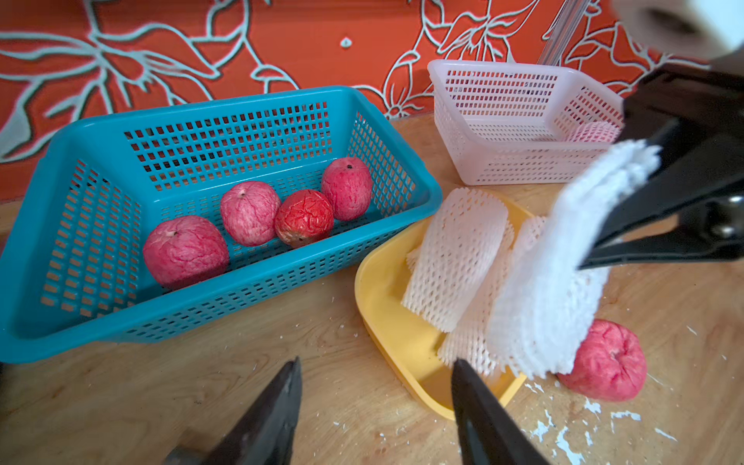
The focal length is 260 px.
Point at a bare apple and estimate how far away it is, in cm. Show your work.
Pixel: (612, 362)
Edge pixels: (588, 397), (633, 332)
Size in the image = sqrt((633 - 588)**2 + (397 - 332)**2) = 79 px
True size ~ 7.0 cm
Distance = focal length * true size / size in the image = 260 * 7.0 / 79 = 23.0 cm
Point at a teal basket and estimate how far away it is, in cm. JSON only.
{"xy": [225, 108], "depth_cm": 33.6}
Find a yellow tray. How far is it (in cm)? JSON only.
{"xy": [386, 305], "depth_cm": 30.0}
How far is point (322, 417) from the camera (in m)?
0.236
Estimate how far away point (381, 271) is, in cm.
29.8
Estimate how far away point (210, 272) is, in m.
0.271
